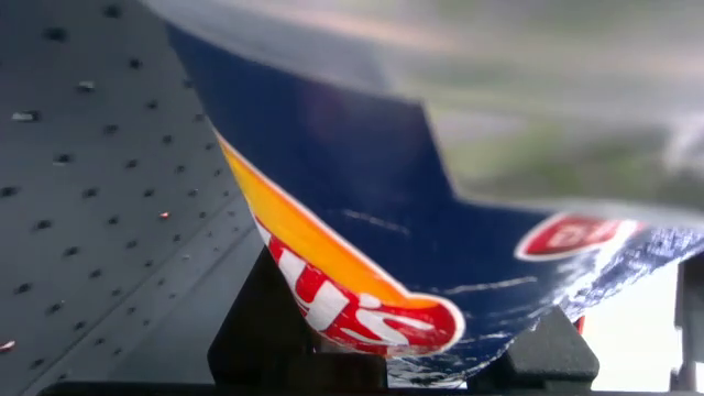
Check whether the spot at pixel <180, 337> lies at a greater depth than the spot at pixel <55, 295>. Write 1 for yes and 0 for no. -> 1
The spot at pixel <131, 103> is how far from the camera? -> 17.8 cm.
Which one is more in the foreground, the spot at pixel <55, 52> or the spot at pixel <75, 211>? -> The spot at pixel <55, 52>.
